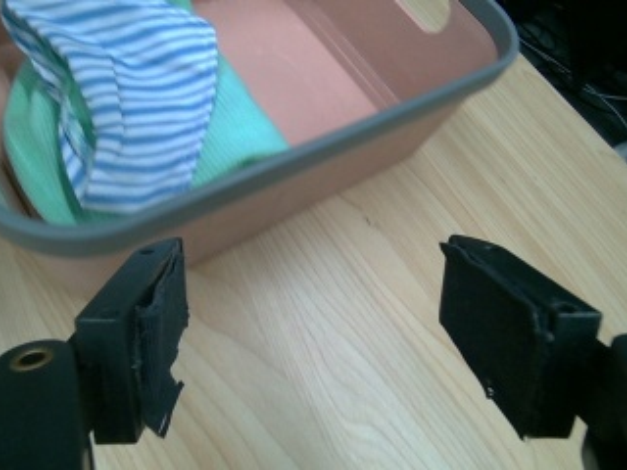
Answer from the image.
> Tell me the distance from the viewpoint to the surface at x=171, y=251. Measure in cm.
The camera is separated from the surface at x=171, y=251 by 8.8 cm.
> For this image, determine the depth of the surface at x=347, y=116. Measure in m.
Measured from the camera, the surface at x=347, y=116 is 0.294 m away.
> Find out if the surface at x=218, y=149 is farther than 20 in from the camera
no
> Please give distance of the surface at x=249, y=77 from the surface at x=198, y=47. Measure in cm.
The distance separating the surface at x=249, y=77 and the surface at x=198, y=47 is roughly 5.6 cm.
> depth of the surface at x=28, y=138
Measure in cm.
The camera sees the surface at x=28, y=138 at a depth of 20.4 cm.
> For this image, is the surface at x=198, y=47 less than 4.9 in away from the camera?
no
